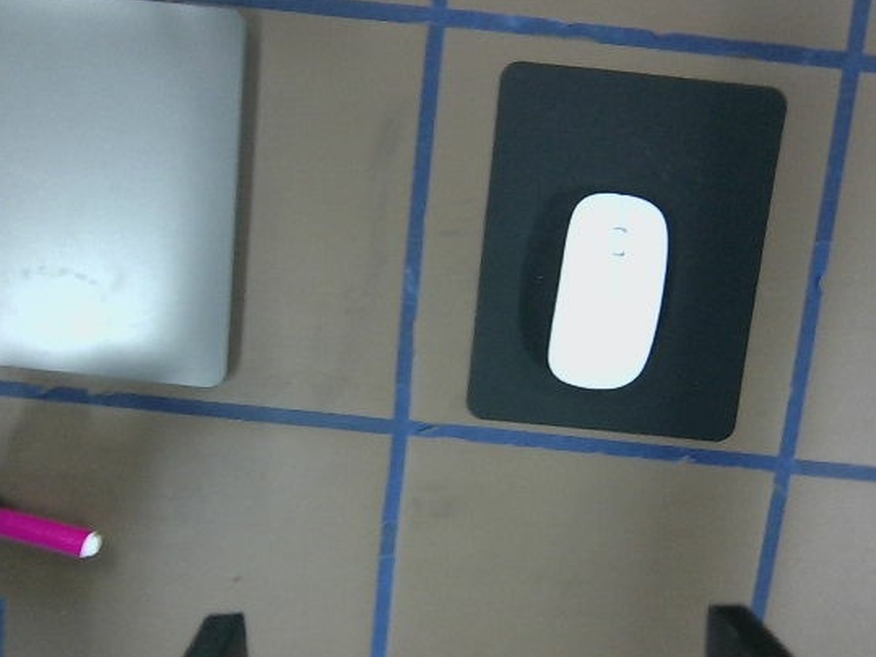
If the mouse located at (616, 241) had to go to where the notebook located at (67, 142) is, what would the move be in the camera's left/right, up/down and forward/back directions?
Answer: left 12.3 inches, up 2.3 inches and forward 0.3 inches
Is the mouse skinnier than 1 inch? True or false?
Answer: false
